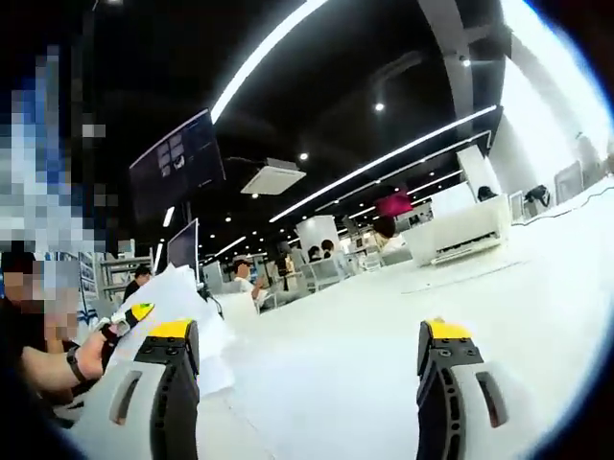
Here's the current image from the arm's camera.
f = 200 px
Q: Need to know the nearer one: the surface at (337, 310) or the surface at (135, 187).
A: The surface at (337, 310).
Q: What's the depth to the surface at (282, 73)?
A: 172.1 cm.
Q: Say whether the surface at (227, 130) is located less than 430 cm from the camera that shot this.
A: Yes.
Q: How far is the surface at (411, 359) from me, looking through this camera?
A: 15.1 cm.
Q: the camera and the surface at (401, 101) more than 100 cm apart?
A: Yes.
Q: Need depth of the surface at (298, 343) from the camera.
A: 29.4 cm.
